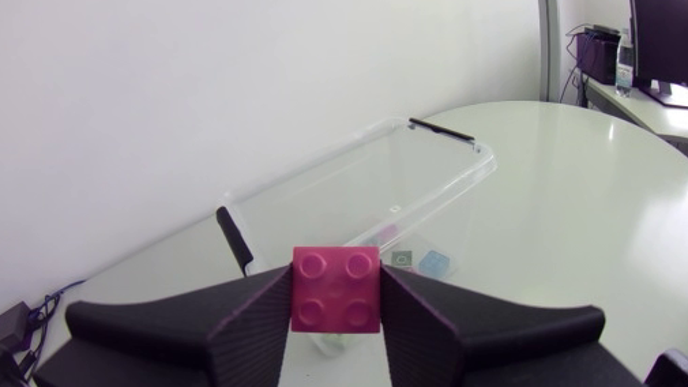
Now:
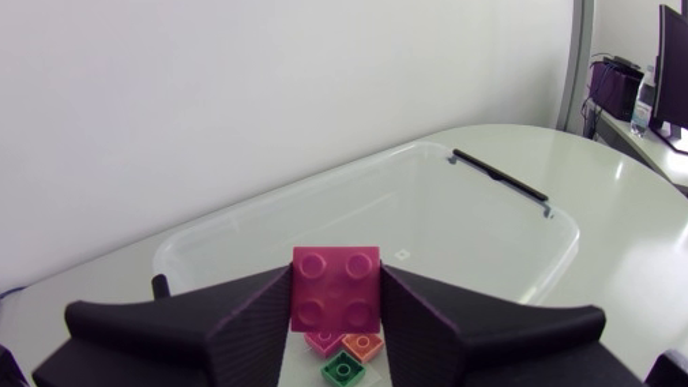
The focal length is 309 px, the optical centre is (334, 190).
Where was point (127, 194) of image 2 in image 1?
[175, 193]
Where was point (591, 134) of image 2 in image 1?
[585, 102]
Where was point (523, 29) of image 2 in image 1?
[497, 14]
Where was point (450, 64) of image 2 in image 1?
[430, 58]
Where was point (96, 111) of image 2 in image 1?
[146, 129]
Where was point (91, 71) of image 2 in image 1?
[139, 99]
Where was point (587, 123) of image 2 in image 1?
[580, 92]
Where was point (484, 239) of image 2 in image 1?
[442, 180]
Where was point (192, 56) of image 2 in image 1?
[217, 81]
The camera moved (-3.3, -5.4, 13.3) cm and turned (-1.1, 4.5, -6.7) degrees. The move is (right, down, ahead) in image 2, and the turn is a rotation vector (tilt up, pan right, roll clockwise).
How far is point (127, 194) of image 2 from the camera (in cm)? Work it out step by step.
Same point in image 1: (175, 193)
Lens distortion: too large to triangulate
Depth by eye ≈ 43.7 cm
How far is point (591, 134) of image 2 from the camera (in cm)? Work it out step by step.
Same point in image 1: (585, 102)
Lens distortion: too large to triangulate
Depth by eye ≈ 106.0 cm
